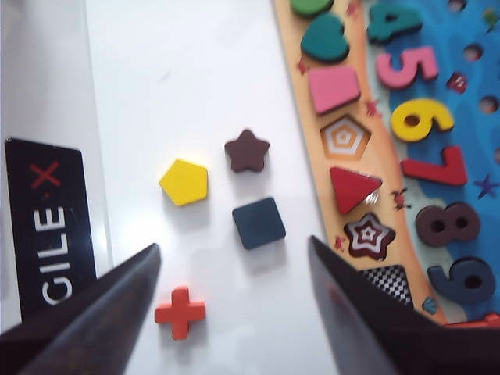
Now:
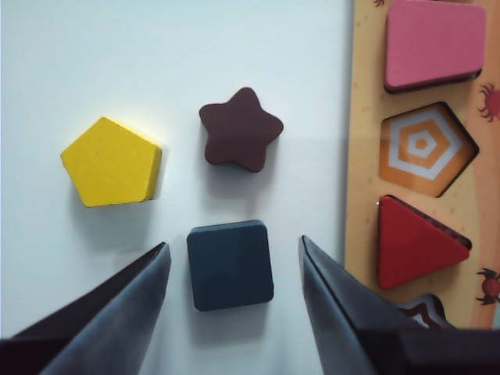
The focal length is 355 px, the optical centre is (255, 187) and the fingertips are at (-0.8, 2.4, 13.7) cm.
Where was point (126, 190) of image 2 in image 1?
[195, 193]
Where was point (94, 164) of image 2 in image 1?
[177, 183]
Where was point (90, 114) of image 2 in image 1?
[169, 159]
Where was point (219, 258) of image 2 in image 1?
[252, 219]
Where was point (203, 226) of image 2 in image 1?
[238, 207]
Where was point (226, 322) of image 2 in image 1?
[263, 256]
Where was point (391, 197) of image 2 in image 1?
[335, 167]
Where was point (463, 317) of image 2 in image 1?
[390, 221]
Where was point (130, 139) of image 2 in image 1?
[191, 167]
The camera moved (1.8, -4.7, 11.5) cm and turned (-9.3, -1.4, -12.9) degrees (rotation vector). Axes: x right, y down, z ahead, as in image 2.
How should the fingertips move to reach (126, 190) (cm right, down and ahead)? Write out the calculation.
Same point in image 1: (195, 193)
Lens distortion: small
With the camera's turn undone = (195, 193) rotated by (9.3, 1.4, 12.9) degrees = (210, 123)
Parallax in x = 210 − 126 = 84 px
Pixels from centre = 210 − 255 = -45 px
Depth = (focal length × move right − pixels from centre × move ahead) / parallax = (355 × 1.8 − (-45) × 11.5) / 84 = (639 − (-517.5)) / 84 = 1156.5 / 84 = 13.8 cm
Right of the camera = (x − centre x) × depth / focal length = (126 − 255) × 13.8 / 355 = -5.0 cm
Down from the camera = (y − centre y) × depth / focal length = (190 − 187) × 13.8 / 355 = 0.1 cm
Offset = (right, down, depth) − fingertips = (-5.0, 0.1, 13.8) − (-0.8, 2.4, 13.7) = (-4.2, -2.3, 0.1) cm
Is that point where the fingertips would close? maybe
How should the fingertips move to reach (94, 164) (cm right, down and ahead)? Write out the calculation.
Same point in image 1: (177, 183)
Lens distortion: small
With the camera's turn undone = (177, 183) rotated by (9.3, 1.4, 12.9) degrees = (194, 109)
Parallax in x = 194 − 94 = 100 px
Pixels from centre = 194 − 255 = -61 px
Depth = (focal length × move right − pixels from centre × move ahead) / parallax = (355 × 1.8 − (-61) × 11.5) / 100 = (639 − (-701.5)) / 100 = 1340.5 / 100 = 13.4 cm
Right of the camera = (x − centre x) × depth / focal length = (94 − 255) × 13.4 / 355 = -6.1 cm
Down from the camera = (y − centre y) × depth / focal length = (164 − 187) × 13.4 / 355 = -0.9 cm
Offset = (right, down, depth) − fingertips = (-6.1, -0.9, 13.4) − (-0.8, 2.4, 13.7) = (-5.3, -3.3, -0.3) cm
Is that point where the fingertips would close? no
